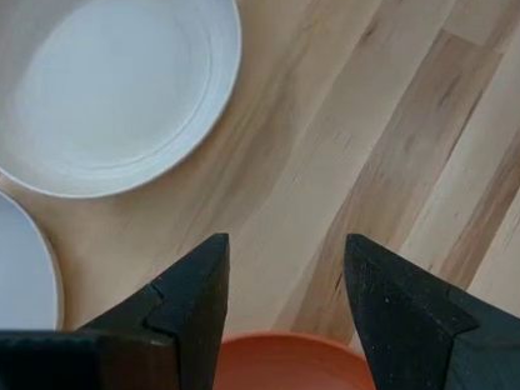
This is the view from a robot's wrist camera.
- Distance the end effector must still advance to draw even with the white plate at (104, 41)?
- around 22.2 cm
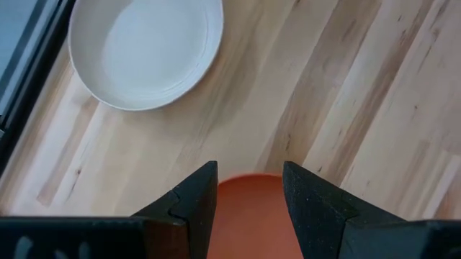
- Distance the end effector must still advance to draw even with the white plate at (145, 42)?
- around 22.6 cm
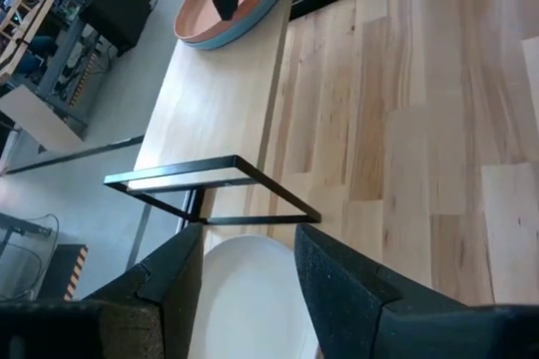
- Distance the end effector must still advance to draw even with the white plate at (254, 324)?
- around 20.9 cm
